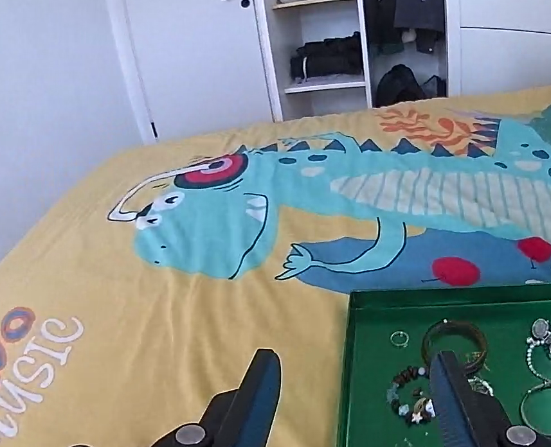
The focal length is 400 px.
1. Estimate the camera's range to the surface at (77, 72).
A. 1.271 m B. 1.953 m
B. 1.953 m
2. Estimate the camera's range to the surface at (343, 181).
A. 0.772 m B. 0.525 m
A. 0.772 m
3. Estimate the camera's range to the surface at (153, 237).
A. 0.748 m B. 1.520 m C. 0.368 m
A. 0.748 m
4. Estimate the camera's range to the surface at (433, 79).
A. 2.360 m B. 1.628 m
B. 1.628 m
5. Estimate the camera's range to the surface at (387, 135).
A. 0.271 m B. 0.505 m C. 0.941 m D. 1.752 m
C. 0.941 m
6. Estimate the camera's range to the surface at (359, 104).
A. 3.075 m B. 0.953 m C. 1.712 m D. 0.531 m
C. 1.712 m
